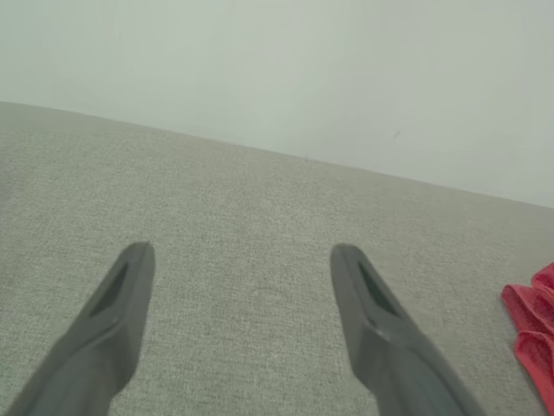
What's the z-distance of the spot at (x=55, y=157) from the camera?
13.1 in

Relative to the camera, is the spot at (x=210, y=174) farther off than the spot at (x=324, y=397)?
yep

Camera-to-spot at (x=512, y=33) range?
23.4 in

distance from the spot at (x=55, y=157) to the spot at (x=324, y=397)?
10.5 in

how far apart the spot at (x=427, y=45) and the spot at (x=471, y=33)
2.2 in

